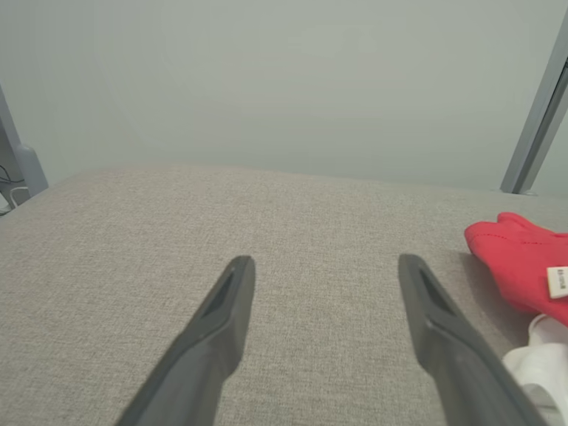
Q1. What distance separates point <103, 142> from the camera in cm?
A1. 78.8 centimetres

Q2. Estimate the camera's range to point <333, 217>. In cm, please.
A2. 33.0 centimetres

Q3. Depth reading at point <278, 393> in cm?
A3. 18.0 centimetres

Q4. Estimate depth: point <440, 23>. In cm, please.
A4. 56.6 centimetres

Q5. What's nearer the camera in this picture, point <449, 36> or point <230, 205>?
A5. point <230, 205>

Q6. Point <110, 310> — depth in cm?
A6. 23.6 centimetres

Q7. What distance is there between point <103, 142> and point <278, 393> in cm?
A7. 74.2 centimetres

